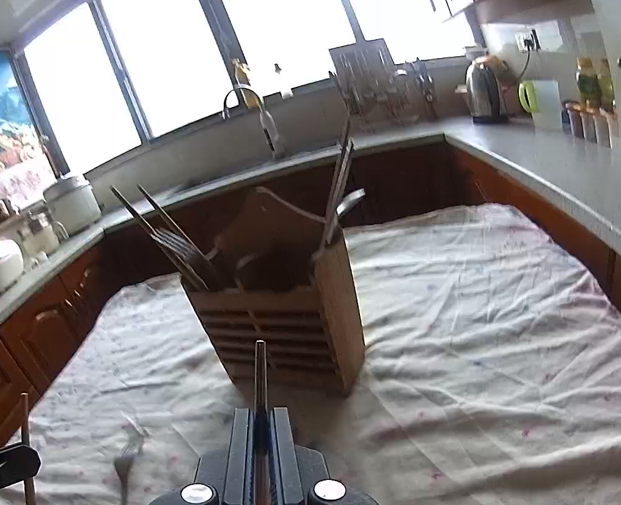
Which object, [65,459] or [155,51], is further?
[155,51]

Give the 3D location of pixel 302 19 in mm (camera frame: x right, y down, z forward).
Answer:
(6, -1304, 1799)

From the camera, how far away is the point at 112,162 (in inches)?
77.38

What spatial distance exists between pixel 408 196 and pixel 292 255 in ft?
3.584

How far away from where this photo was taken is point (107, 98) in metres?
1.925

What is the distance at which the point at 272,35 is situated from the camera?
1.829m

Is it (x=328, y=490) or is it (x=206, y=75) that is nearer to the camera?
(x=328, y=490)

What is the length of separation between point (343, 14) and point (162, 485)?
2.198m

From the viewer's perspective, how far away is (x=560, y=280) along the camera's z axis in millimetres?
382

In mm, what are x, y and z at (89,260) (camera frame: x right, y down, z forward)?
(-886, 5, 1337)

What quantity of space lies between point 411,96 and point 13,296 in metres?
1.831

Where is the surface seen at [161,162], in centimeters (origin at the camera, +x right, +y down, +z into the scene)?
(-80.8, -52.7, 195.5)

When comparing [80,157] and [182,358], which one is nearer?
[182,358]

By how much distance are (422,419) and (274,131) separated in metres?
1.632

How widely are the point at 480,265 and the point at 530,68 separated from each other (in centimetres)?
157.0

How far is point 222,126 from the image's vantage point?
1860 mm

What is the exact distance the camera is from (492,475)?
20.5 cm

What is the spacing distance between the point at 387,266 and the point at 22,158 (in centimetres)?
222.9

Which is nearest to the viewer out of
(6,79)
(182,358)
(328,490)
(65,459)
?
(328,490)

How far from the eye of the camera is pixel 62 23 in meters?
1.686

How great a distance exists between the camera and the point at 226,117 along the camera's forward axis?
1.768 m

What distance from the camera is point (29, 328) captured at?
952 mm

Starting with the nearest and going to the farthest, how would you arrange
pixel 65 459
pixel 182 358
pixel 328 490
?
pixel 328 490
pixel 65 459
pixel 182 358
